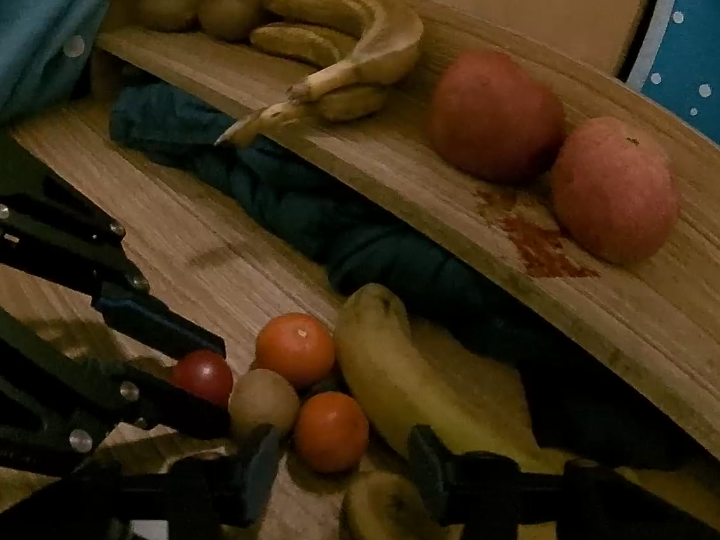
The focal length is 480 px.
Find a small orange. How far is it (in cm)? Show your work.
Pixel: (331, 427)
Edges: (331, 392), (331, 472)
Span in the image = 472 − 392 = 80 px
True span ≈ 3.0 cm
Depth = focal length × true span ÷ span in the image = 480 × 3.0 ÷ 80 = 18.0 cm
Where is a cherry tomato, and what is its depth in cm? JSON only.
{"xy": [203, 375], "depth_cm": 17.4}
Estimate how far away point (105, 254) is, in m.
0.163
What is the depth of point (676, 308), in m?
0.180
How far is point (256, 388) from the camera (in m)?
0.171
